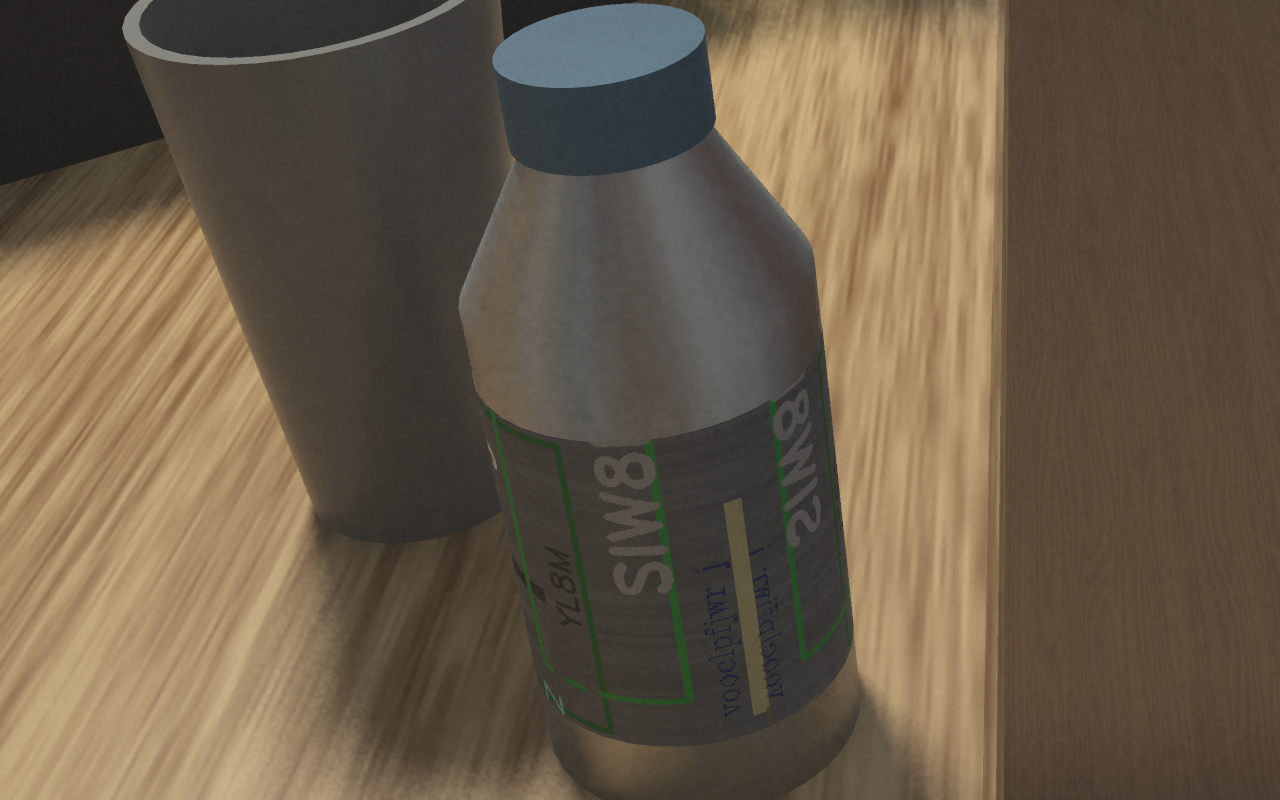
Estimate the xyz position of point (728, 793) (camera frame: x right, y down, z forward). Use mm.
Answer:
(14, 62, 314)

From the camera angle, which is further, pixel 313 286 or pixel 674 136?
pixel 313 286

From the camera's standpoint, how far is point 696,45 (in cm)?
27.1

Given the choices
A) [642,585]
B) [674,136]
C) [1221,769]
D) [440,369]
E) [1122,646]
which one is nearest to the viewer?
[674,136]

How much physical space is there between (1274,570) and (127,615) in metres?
1.55

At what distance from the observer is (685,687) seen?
0.30 metres

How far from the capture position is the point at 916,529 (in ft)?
1.23

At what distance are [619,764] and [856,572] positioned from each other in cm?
7.1

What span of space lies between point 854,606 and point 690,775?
58 millimetres

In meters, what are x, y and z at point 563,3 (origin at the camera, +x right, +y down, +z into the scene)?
(-0.024, -0.125, 0.626)

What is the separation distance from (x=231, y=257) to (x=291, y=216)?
0.068ft

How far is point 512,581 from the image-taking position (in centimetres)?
37.8

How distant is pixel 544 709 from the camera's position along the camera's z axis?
1.100 feet

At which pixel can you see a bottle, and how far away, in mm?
(659,423), 278 mm

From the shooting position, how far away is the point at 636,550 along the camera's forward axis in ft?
0.95

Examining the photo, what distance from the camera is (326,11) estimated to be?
0.39 meters

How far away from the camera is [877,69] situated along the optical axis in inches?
22.12

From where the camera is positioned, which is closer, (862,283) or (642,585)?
(642,585)
